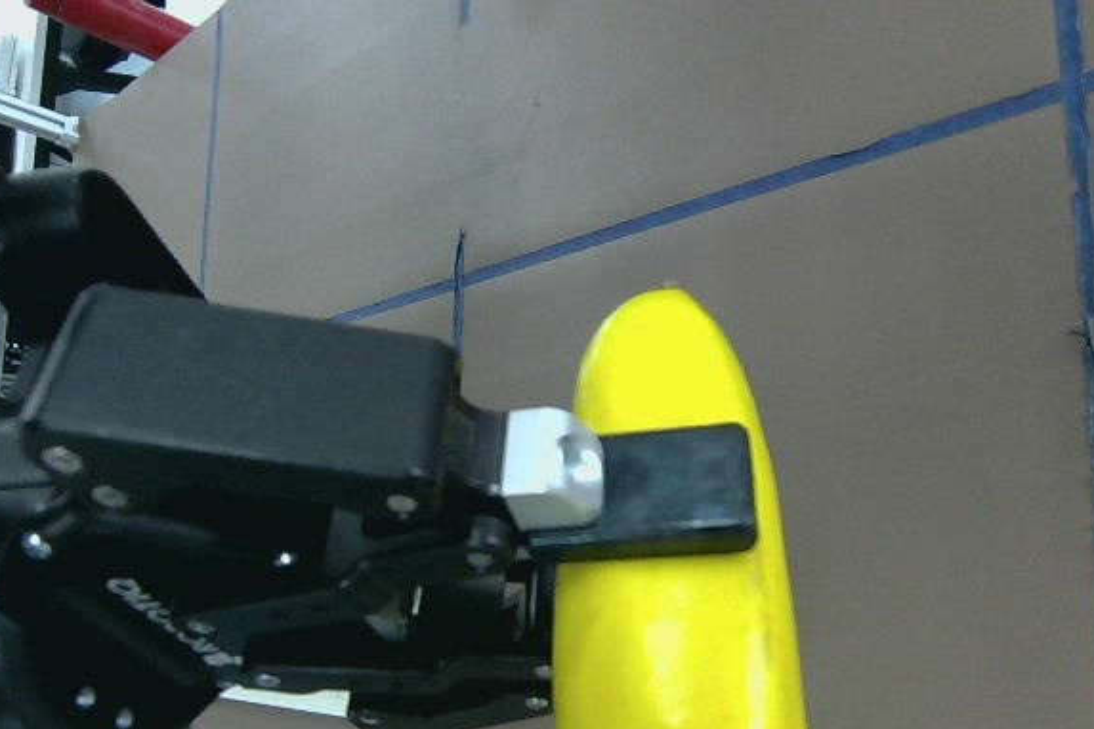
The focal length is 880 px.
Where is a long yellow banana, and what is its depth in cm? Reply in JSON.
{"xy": [680, 716], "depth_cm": 15.4}
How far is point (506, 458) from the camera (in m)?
0.158
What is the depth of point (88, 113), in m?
1.212
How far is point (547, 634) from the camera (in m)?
0.201
